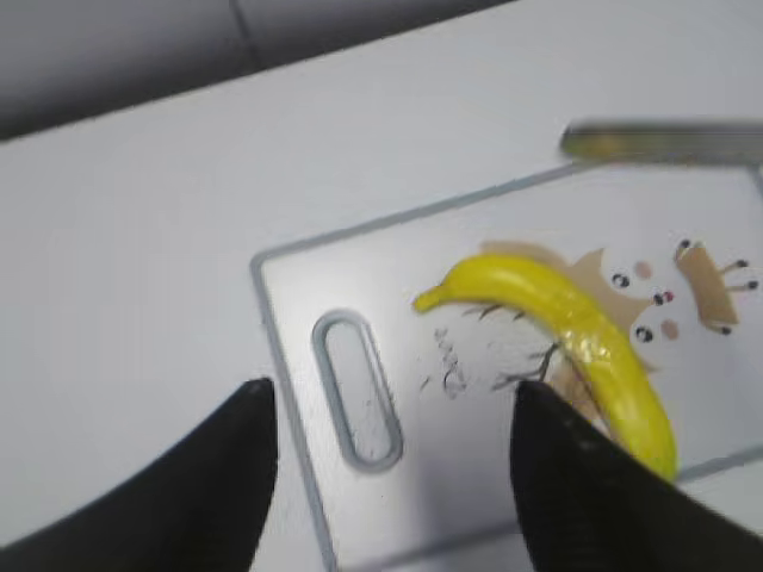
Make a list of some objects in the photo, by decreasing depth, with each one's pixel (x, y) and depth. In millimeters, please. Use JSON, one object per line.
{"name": "knife", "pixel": [711, 143], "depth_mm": 410}
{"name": "white cutting board", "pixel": [429, 480], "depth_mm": 371}
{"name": "yellow banana", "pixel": [615, 377], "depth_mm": 348}

